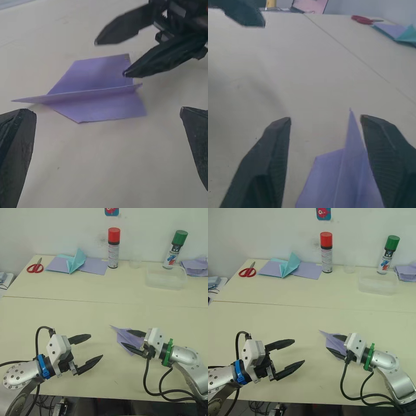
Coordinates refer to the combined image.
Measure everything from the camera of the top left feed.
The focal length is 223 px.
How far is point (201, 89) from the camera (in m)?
0.261
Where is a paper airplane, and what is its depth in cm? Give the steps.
Pixel: (97, 94)
Edges: (12, 100), (141, 84)
Apparent size = √((141 - 12)² + (100 - 84)²) = 130 px
Real size ≈ 14.7 cm
Depth = focal length × real size / apparent size = 223 × 14.7 / 130 = 25.2 cm
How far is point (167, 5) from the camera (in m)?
0.210
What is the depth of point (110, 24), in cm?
21.0
